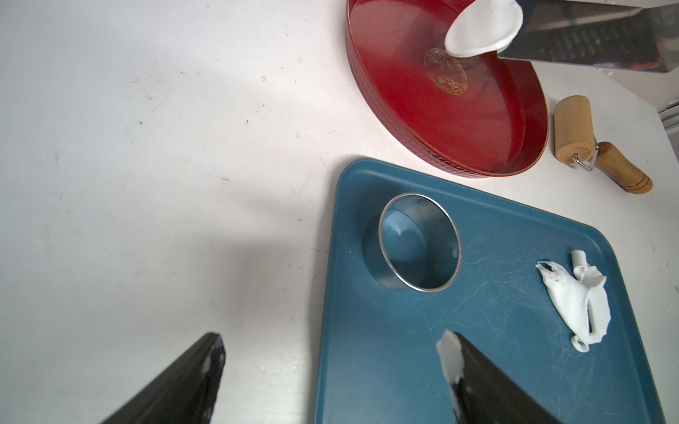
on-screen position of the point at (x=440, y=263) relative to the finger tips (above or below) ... above
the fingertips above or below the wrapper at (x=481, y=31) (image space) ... below
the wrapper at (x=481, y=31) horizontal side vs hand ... right
